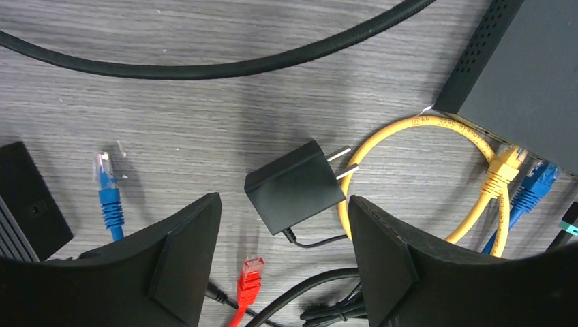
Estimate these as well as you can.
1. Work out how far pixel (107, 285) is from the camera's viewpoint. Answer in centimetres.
6.0 cm
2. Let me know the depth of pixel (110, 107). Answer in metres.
0.166 m
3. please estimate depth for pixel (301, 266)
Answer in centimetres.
20.9 cm
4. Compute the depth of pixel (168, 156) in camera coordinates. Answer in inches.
7.0 in
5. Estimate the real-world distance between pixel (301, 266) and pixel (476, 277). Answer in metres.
0.168 m
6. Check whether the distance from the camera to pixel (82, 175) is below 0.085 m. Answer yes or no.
no
